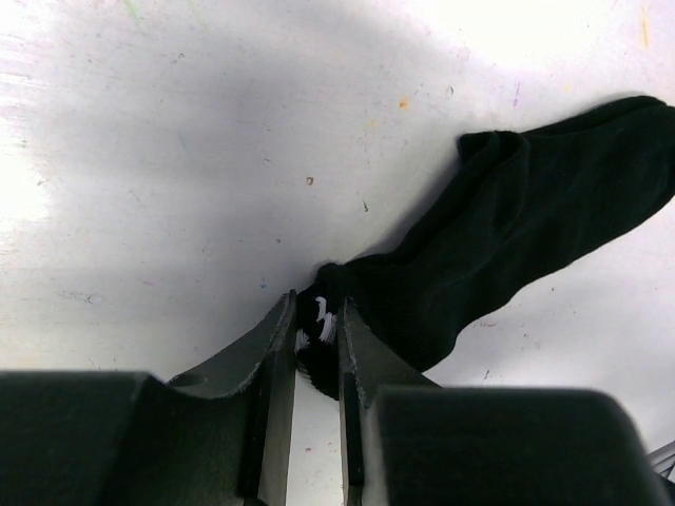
Seen from the wrist camera, the black fabric ankle sock at (535, 199) is offset from the fingertips by 9.7 cm to the right.
